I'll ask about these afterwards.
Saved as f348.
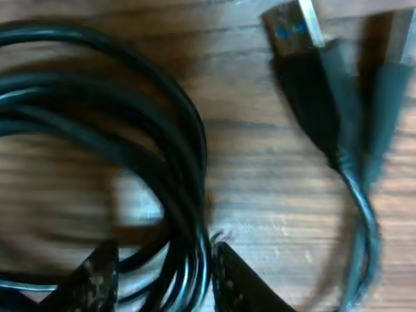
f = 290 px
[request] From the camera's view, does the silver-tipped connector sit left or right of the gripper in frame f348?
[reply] right
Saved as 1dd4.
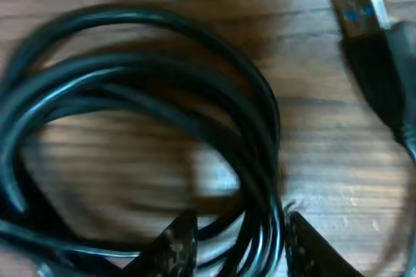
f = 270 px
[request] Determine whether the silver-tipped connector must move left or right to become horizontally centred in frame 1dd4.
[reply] left
